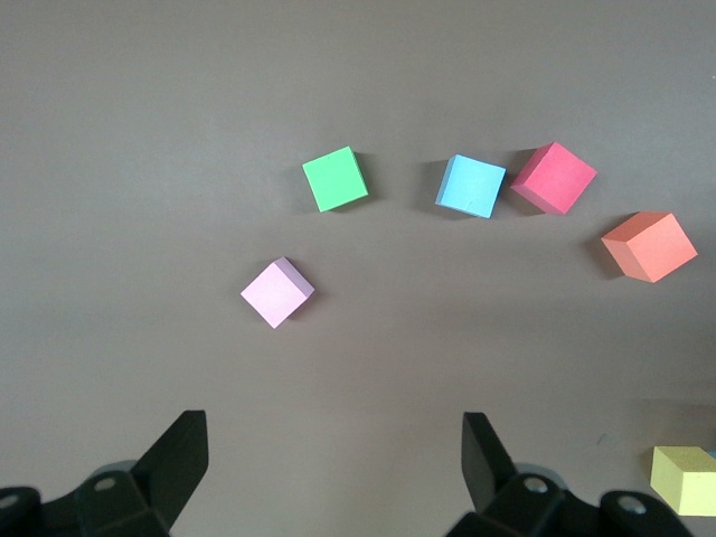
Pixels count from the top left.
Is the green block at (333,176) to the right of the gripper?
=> no
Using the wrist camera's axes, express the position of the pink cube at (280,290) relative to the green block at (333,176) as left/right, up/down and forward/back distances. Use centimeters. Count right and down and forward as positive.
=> [-6.8, 13.6, 2.7]
